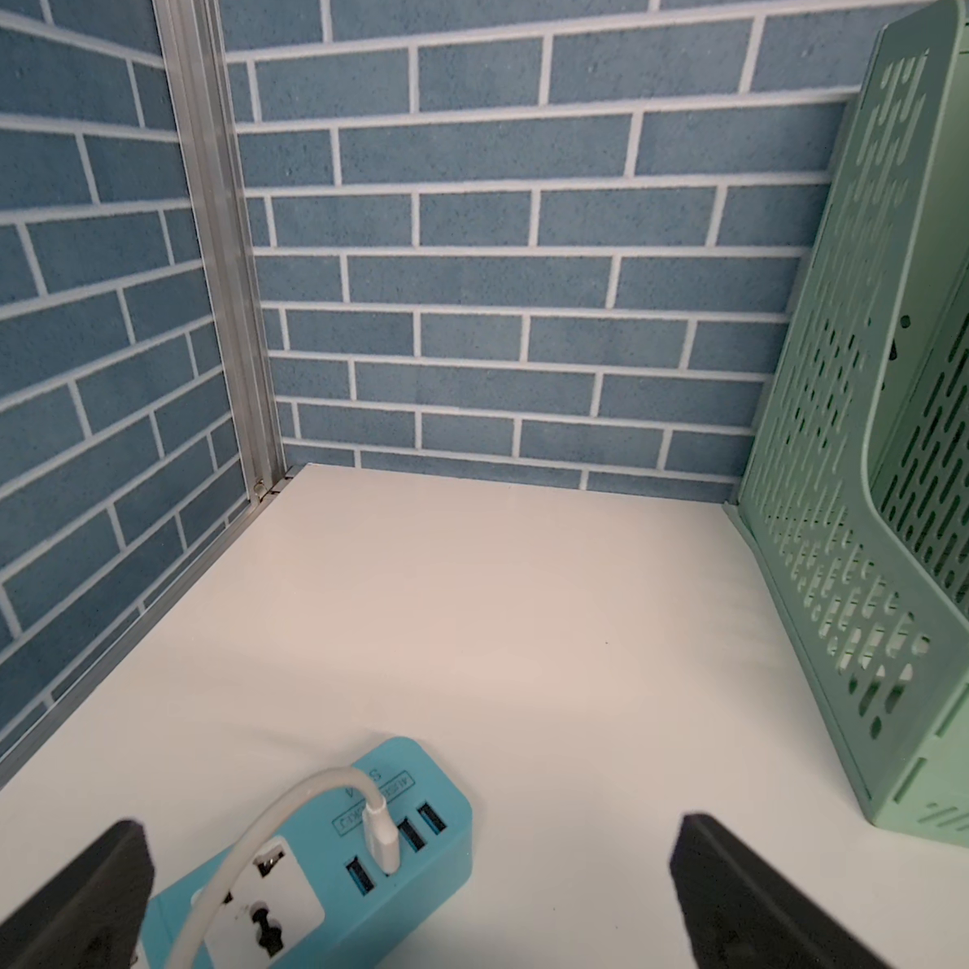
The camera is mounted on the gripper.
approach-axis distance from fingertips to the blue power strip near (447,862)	5.8 cm
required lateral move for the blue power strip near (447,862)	Right
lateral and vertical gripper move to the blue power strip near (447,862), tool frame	Right 1.2 cm / down 10.5 cm
